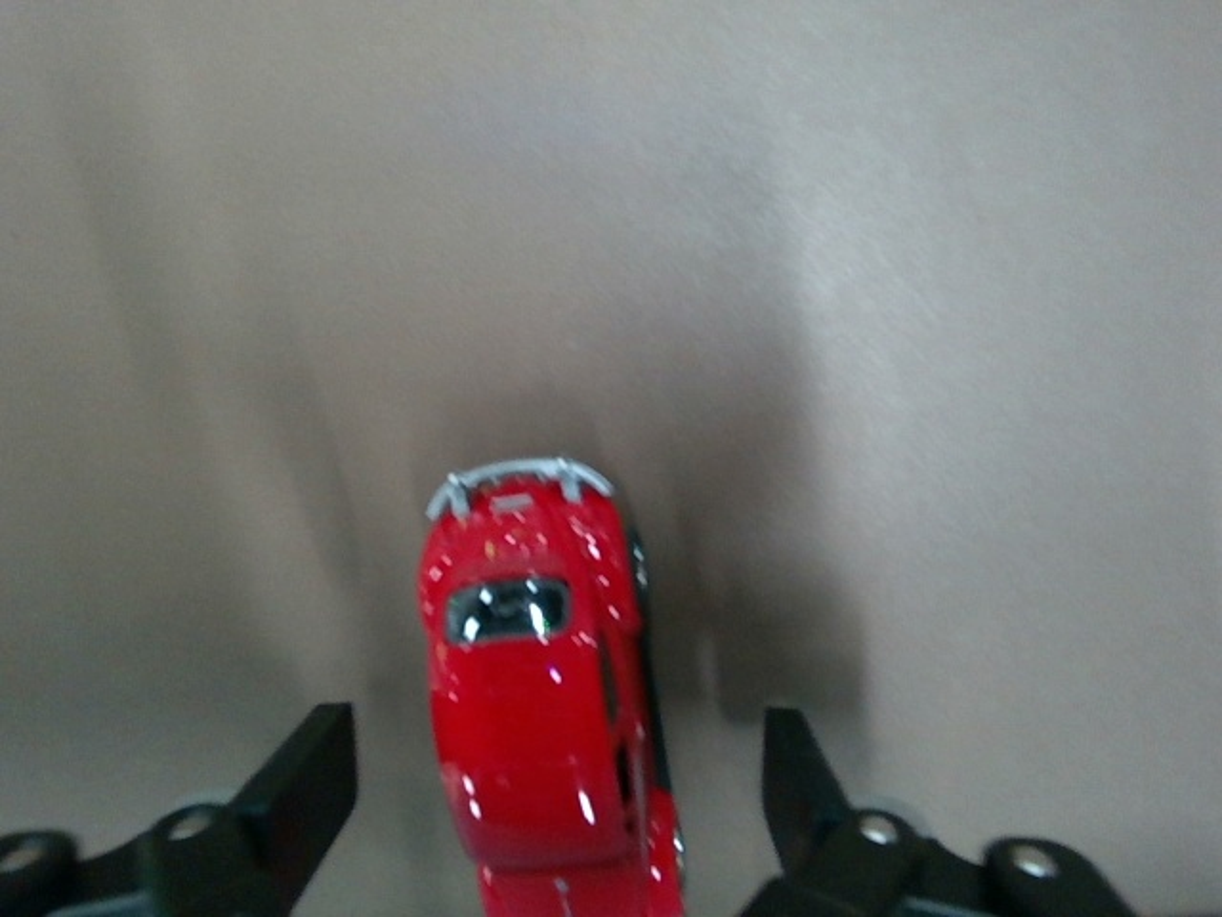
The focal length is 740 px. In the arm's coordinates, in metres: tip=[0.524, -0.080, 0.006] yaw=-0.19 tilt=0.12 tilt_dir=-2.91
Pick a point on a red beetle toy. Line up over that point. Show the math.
Red beetle toy: pixel (545, 717)
Where the gripper would land: (566, 730)
Error right in the image ≈ 0.002 m
Error up in the image ≈ 0.021 m
Image right, in the arm's axes = (cos(yaw), sin(yaw)) = (cos(-0.19), sin(-0.19)) = (0.982, -0.189)
Image up, in the arm's axes = (-sin(yaw), cos(yaw)) = (0.189, 0.982)
Move = error right * image right + error up * image up = 0.002 * (0.982, -0.189) + 0.021 * (0.189, 0.982) = (0.006, 0.020) m
New position = tip + move = (0.524, -0.080) + (0.006, 0.020) = (0.530, -0.060) m
Length of the move = sqrt(0.006^2 + 0.020^2) = 0.021 m
Lined up before the move (within 0.02 m)? 0.021 >= 0.02, so no
